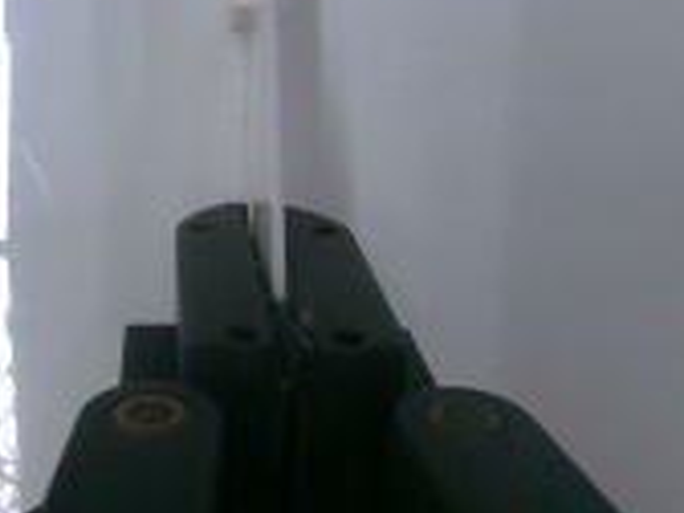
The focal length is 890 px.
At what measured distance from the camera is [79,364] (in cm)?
17.0

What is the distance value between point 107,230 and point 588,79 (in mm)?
97

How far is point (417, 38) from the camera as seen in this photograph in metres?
0.176

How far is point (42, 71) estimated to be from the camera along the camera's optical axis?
6.58 inches

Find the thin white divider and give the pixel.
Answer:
(266, 91)

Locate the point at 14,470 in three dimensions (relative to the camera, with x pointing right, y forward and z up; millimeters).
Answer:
(-66, 168, -43)

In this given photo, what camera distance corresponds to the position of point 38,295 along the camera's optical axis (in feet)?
0.552

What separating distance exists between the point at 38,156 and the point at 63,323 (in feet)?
0.109

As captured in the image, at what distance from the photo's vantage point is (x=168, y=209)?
0.171m

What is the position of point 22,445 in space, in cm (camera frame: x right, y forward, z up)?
(-6.4, 16.9, -3.8)

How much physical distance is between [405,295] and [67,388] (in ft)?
0.227

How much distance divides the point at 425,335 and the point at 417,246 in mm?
18

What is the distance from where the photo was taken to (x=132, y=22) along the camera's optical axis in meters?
0.169

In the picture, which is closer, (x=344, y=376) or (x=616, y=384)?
(x=344, y=376)

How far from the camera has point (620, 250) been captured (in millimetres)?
183

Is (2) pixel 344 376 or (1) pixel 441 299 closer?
(2) pixel 344 376

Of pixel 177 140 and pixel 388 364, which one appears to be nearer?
pixel 388 364

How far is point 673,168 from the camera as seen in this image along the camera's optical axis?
184 millimetres
